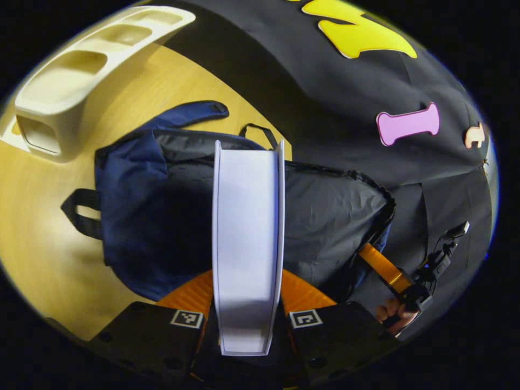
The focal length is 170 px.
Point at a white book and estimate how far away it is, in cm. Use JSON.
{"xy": [248, 244], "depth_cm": 9.7}
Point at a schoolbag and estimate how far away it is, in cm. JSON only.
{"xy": [141, 216], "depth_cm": 17.6}
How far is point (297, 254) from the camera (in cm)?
19.4
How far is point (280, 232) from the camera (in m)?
0.096
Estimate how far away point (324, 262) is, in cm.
19.2
